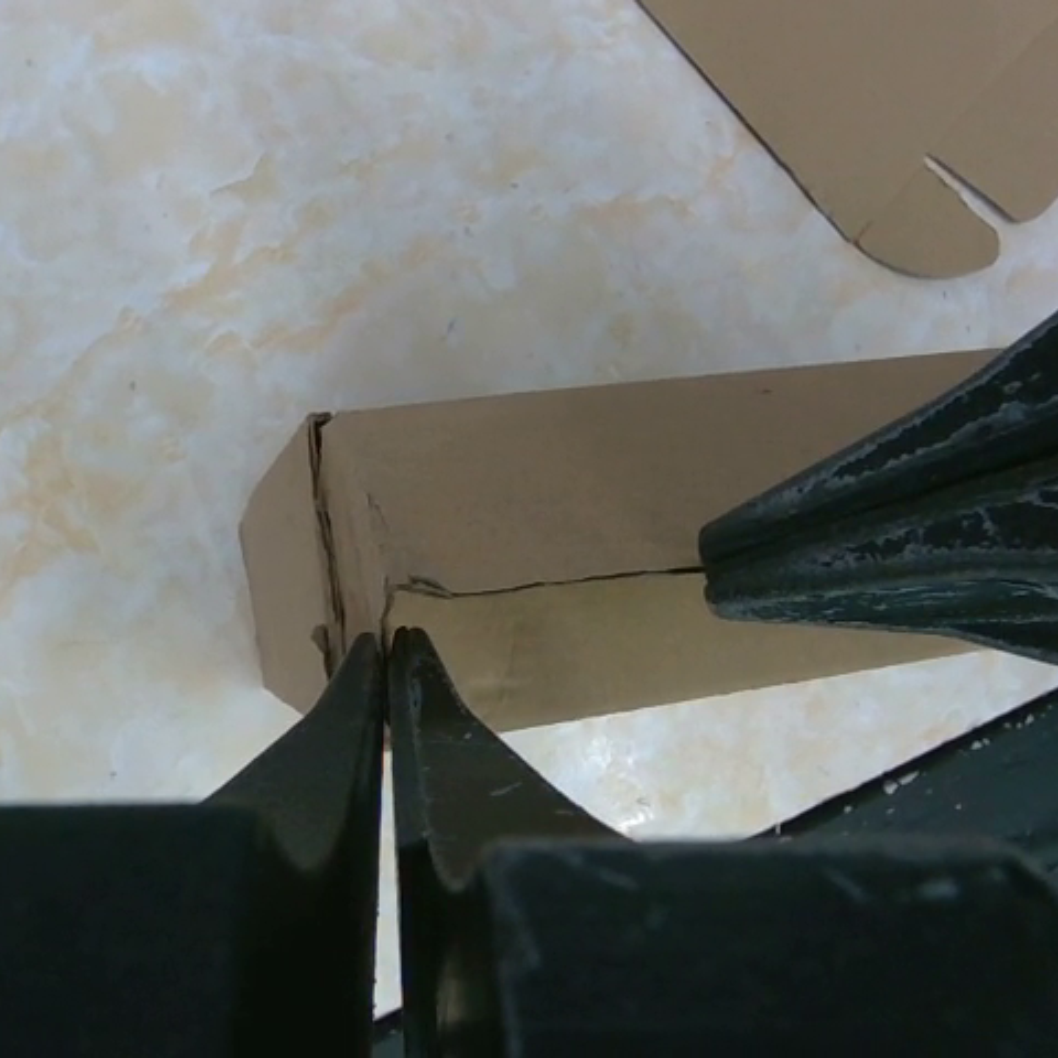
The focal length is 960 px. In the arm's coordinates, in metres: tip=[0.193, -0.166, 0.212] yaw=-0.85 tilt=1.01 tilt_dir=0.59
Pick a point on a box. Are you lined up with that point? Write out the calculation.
Box: pixel (483, 519)
Where the gripper would land if lowered straight down: (274, 652)
Gap right in the image ≈ 0.016 m
Gap up in the image ≈ 0.022 m
Image right, in the arm's axes = (cos(yaw), sin(yaw)) = (cos(-0.85), sin(-0.85)) = (0.660, -0.751)
Image up, in the arm's axes = (-sin(yaw), cos(yaw)) = (0.751, 0.660)
Move = gap right × image right + gap up × image up = 0.016 × (0.660, -0.751) + 0.022 × (0.751, 0.660) = (0.027, 0.003) m
Target = tip + move = (0.193, -0.166) + (0.027, 0.003) = (0.220, -0.163) m
Length of the move = √(0.027² + 0.003²) = 0.027 m
Lined up (within 0.02 m)? 0.027 ≥ 0.02, so no
